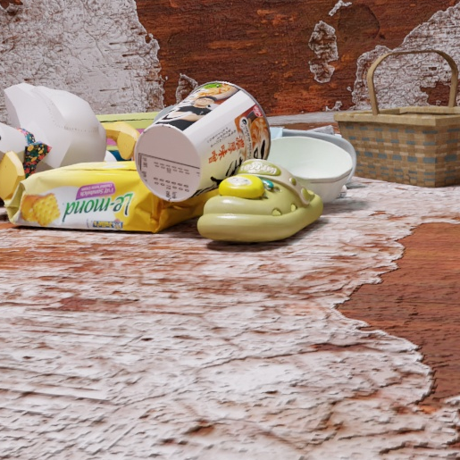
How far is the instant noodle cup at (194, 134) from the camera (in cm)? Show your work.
Edges: (139, 177), (260, 105)
True size across the line of sight ≈ 15.7 cm
Size in pixels = √((260 − 139)² + (177 − 105)²) = 141 px
Focal length ≈ 820 px
Depth = focal length × true size ÷ size in pixels = 820 × 15.7 ÷ 141 = 91.3 cm
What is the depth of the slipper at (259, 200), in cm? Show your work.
Edges: (203, 206), (323, 206)
True size across the line of sight ≈ 12.8 cm
Size in pixels = 323 − 203 = 120 px
Depth = focal length × true size ÷ size in pixels = 820 × 12.8 ÷ 120 = 87.5 cm
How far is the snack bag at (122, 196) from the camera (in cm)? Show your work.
Edges: (18, 185), (215, 194)
True size across the line of sight ≈ 24.6 cm
Size in pixels = √((215 − 18)² + (194 − 185)²) = 197 px
Depth = focal length × true size ÷ size in pixels = 820 × 24.6 ÷ 197 = 102.4 cm
